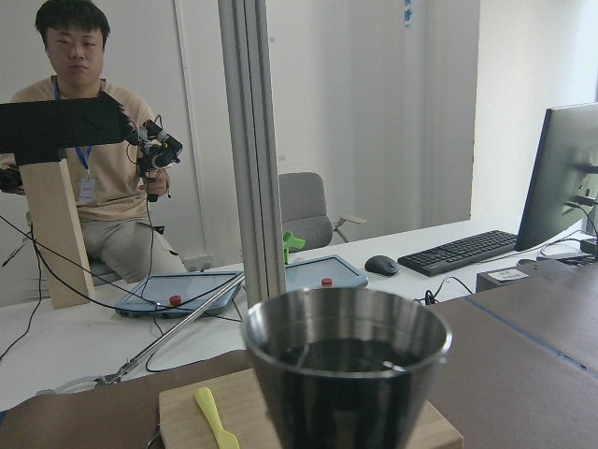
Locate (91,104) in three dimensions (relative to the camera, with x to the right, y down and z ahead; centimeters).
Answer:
(-52.4, -30.8, 109.0)

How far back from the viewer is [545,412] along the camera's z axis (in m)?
0.545

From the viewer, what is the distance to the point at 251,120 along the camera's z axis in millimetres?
614

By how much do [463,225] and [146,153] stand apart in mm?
1172

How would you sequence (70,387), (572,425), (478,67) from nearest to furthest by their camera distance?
(572,425) → (70,387) → (478,67)

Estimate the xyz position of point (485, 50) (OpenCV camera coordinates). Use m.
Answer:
(0.949, -0.904, 2.216)

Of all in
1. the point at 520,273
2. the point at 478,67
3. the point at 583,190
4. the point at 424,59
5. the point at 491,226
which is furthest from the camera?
the point at 424,59

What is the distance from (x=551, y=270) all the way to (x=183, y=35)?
6.956 ft

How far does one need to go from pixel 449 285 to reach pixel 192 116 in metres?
1.821

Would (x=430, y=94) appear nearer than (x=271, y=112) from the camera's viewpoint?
No

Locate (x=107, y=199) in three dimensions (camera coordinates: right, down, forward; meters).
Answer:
(-0.701, -0.100, 1.589)

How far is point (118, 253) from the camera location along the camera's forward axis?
151.4 cm

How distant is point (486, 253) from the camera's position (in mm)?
1312

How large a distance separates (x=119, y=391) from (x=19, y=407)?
13.7cm

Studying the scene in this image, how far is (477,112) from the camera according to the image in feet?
7.509

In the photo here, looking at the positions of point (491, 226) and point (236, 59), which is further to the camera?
point (491, 226)

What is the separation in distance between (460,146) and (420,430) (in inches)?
84.35

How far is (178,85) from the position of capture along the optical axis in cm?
238.8

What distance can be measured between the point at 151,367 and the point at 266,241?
1.391 ft

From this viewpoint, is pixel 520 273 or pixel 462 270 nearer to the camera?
pixel 520 273

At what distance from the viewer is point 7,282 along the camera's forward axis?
1356mm

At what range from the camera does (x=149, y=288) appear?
1.195 metres

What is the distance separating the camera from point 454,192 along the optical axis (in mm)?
2489
